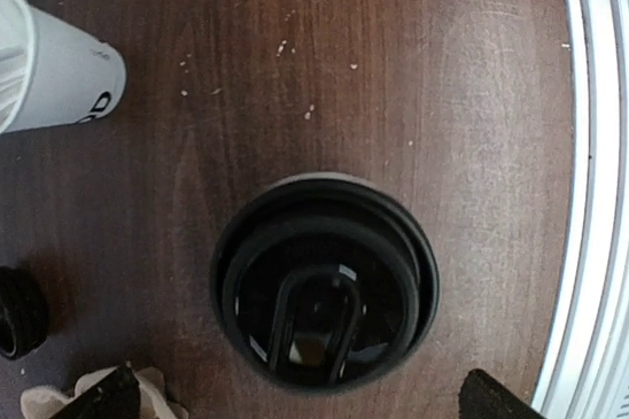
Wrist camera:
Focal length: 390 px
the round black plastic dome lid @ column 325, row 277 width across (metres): 0.082
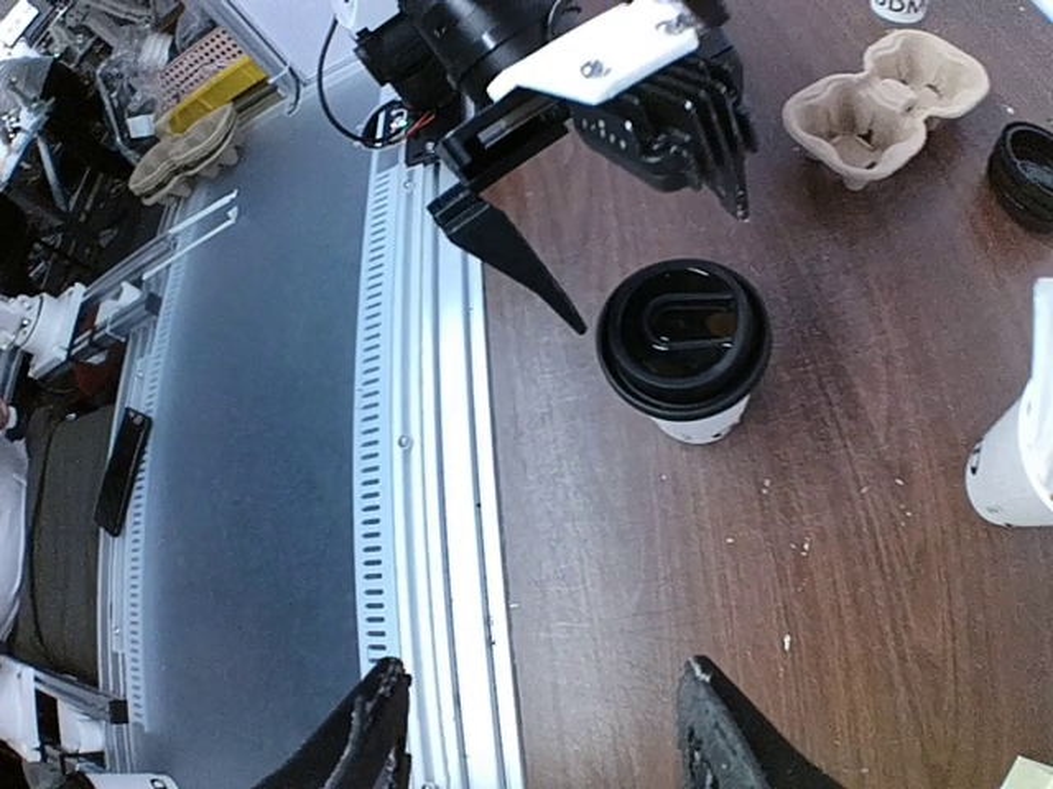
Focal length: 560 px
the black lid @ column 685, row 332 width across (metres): 0.087
